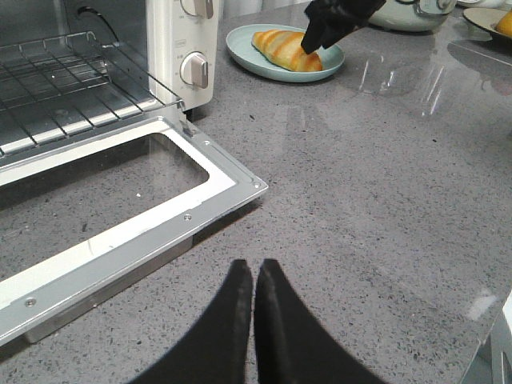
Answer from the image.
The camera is 271 mm above the countertop.
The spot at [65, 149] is 37 mm above the countertop.
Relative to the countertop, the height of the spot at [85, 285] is 34 mm.
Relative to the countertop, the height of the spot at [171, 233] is 34 mm.
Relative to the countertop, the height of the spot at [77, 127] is 45 mm.
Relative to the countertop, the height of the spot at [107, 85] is 39 mm.
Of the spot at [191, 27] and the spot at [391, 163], the spot at [391, 163] is lower.
